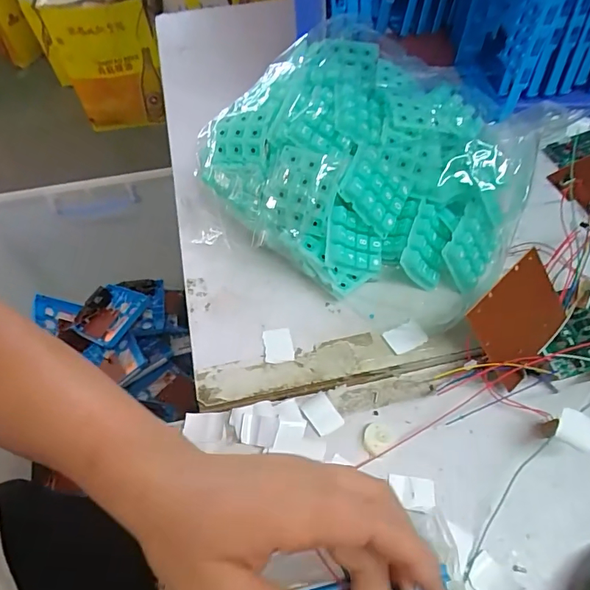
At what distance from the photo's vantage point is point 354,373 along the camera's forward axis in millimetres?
328

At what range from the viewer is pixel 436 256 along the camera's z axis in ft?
1.189

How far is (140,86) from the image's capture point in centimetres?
142.7

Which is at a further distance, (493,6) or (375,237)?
(493,6)

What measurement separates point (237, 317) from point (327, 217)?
0.104 metres

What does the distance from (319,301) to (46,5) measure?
1.338m

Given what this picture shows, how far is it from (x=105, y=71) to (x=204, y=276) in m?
1.316

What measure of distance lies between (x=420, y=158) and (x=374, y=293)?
0.380 feet

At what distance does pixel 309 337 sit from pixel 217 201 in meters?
0.134

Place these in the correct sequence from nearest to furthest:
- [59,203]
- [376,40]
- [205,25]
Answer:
[376,40]
[205,25]
[59,203]

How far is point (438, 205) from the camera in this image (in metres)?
0.359

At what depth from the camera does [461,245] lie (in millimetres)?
341

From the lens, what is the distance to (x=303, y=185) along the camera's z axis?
0.340 metres

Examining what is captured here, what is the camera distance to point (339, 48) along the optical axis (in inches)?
16.52

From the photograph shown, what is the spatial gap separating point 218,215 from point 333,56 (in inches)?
7.42

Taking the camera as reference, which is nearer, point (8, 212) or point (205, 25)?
point (205, 25)

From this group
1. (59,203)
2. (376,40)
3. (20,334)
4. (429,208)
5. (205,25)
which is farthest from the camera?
(59,203)

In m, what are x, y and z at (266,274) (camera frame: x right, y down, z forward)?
(-0.023, -0.017, 0.376)

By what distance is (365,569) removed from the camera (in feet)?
0.682

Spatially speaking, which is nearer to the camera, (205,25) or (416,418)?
(416,418)

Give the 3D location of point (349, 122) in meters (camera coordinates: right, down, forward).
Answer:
(0.042, -0.134, 0.353)

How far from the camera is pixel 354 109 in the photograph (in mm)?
362

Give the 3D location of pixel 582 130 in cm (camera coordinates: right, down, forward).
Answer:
(29.7, -17.0, 47.1)
